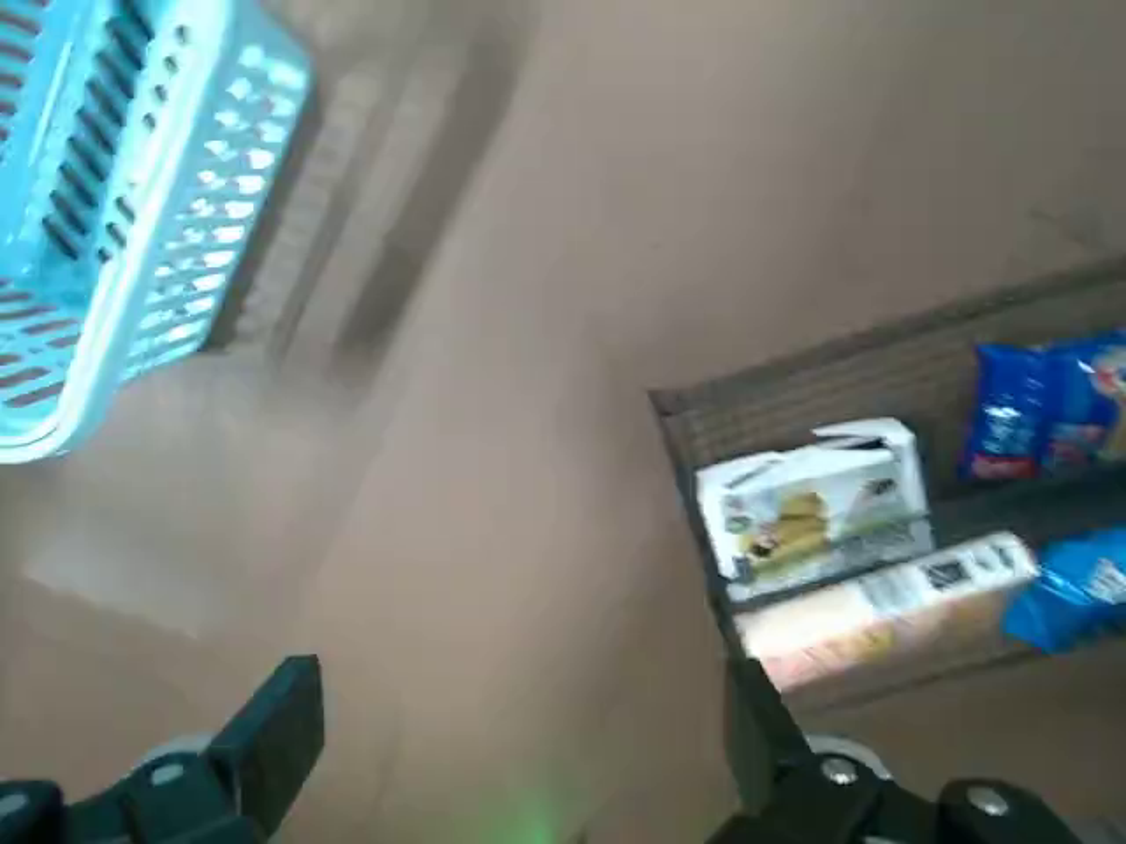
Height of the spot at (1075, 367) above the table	5.5cm.
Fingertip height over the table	38.5cm.
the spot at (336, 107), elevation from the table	0.0cm.
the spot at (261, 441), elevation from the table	0.0cm.
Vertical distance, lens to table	52.2cm.
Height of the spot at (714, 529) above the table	5.0cm.
